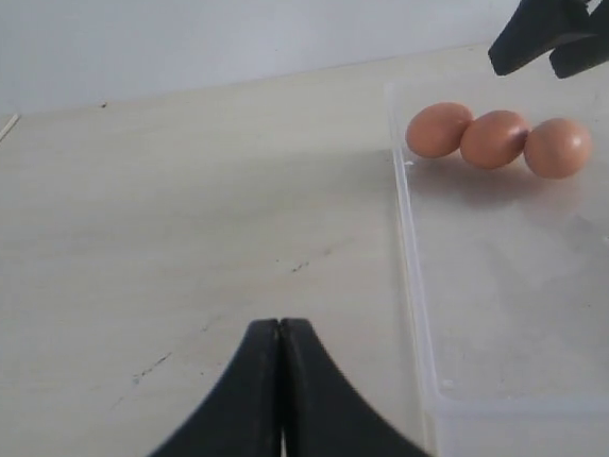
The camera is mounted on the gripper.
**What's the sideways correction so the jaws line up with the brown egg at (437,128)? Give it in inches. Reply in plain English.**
The left/right displacement of the brown egg at (437,128) relative to the tool tip is 5.0 in to the right.

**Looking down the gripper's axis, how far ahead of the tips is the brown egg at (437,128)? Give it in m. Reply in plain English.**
The approach-axis offset between the TCP and the brown egg at (437,128) is 0.311 m.

